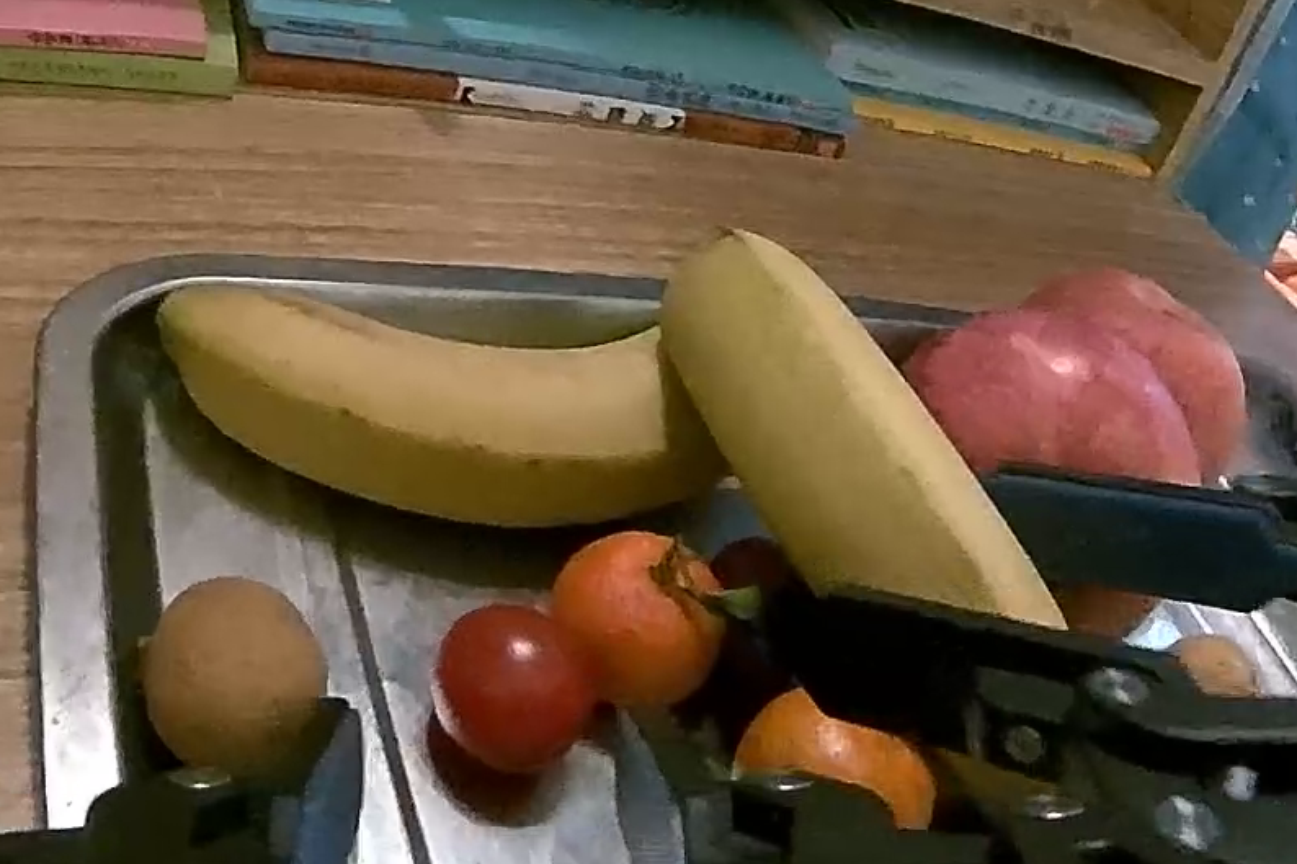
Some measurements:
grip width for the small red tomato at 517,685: 1 inch
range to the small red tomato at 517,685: 7 inches
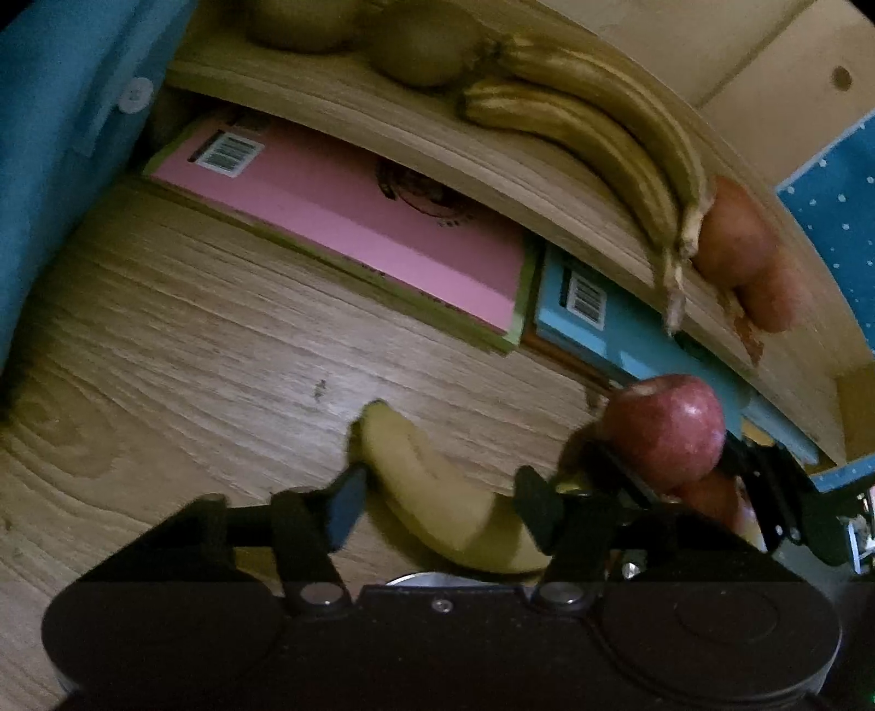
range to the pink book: 7 inches
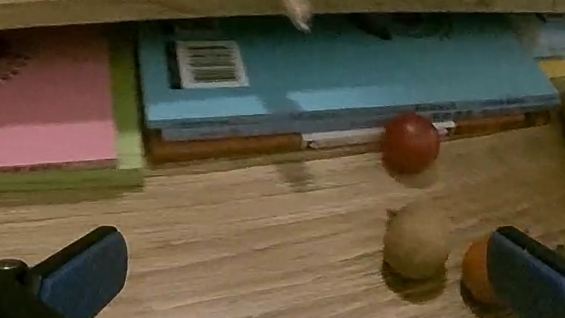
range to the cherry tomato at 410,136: 9 inches
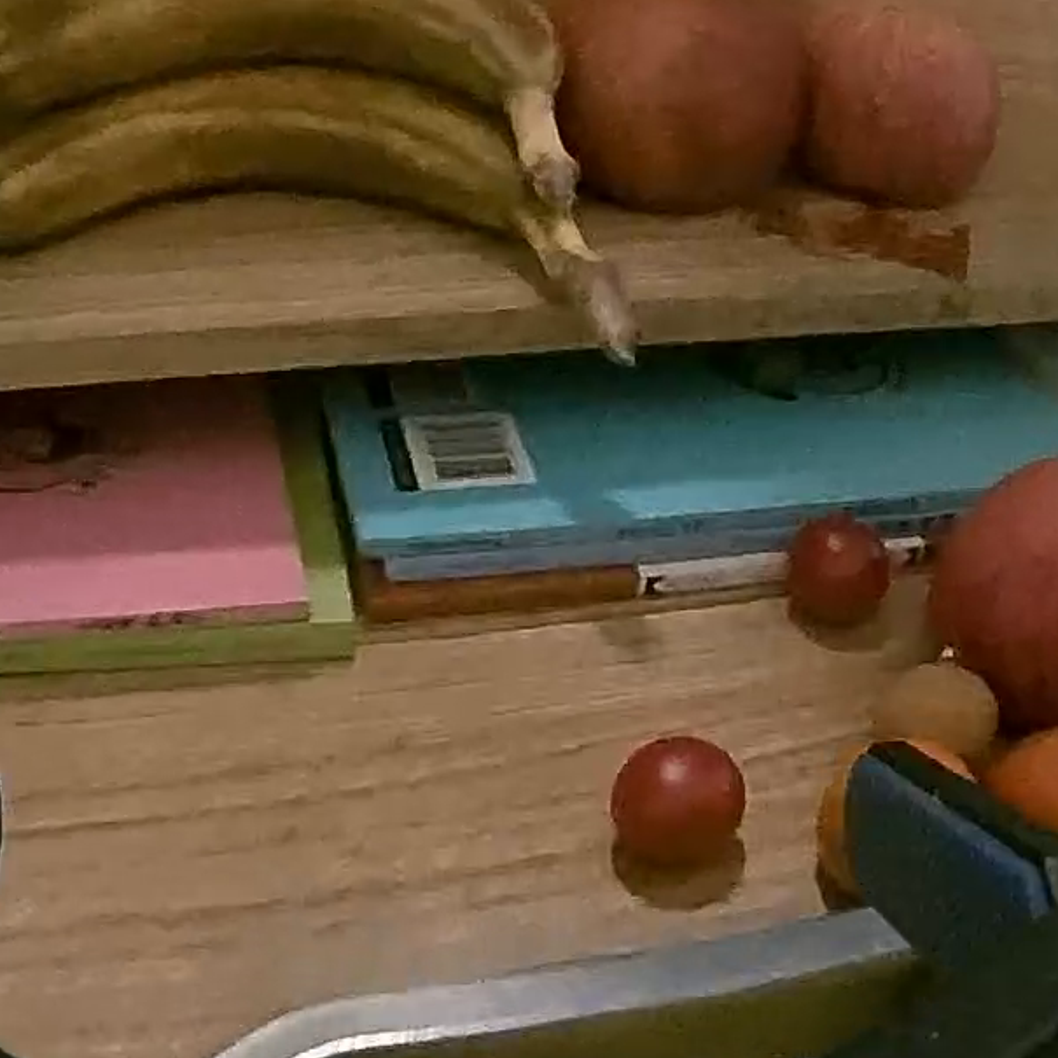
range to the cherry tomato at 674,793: 9 inches
